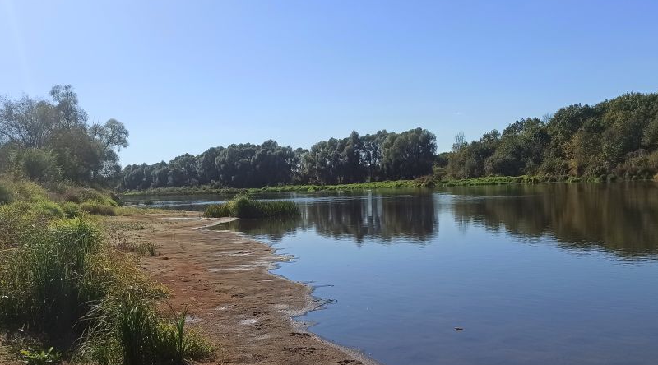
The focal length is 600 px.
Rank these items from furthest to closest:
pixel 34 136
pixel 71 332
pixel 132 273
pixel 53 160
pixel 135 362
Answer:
pixel 34 136, pixel 53 160, pixel 132 273, pixel 71 332, pixel 135 362

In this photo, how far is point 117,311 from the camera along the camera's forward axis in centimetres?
855

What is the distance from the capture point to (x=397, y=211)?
48.0 meters

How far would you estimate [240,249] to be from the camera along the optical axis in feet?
83.2

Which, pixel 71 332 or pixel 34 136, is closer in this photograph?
pixel 71 332

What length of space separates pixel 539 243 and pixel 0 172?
34740 mm

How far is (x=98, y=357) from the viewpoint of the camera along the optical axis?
8.19 m

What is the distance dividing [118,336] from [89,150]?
70.1 meters

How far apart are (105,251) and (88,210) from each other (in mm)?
31174

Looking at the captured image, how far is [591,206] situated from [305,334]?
3382cm

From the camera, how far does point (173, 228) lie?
118ft

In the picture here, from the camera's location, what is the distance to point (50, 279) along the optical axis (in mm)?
10242

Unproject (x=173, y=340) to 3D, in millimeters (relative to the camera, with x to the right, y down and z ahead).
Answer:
(-2200, 2254, 8793)

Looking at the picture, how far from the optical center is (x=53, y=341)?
9.65m

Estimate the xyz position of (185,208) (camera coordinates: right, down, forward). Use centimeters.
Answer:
(-1635, 293, 6996)

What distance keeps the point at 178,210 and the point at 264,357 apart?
53.8 metres

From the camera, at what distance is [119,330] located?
27.4ft

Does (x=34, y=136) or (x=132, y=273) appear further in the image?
(x=34, y=136)

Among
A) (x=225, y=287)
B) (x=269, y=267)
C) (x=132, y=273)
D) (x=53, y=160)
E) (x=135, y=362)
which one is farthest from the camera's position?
(x=53, y=160)

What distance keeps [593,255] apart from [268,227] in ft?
77.6

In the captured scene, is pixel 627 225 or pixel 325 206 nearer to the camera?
pixel 627 225

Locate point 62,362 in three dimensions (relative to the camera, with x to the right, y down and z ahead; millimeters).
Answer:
(-3676, 2497, 8640)

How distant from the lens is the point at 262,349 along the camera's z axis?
10293 mm
